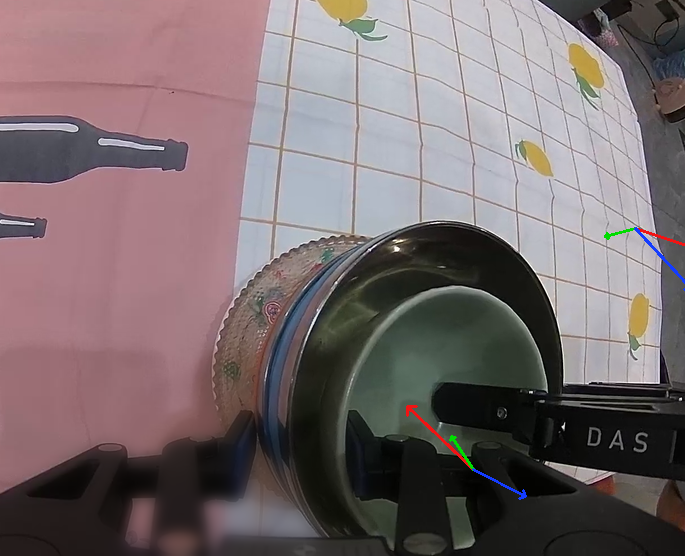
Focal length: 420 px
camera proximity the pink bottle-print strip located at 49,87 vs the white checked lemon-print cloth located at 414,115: The pink bottle-print strip
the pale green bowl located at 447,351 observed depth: 6.7 inches
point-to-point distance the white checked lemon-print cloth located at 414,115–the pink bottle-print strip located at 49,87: 10.0 inches
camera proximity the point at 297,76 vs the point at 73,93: The point at 73,93
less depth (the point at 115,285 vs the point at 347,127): The point at 115,285
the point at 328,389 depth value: 5.0 inches
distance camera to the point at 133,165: 8.4 inches
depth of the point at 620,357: 14.9 inches
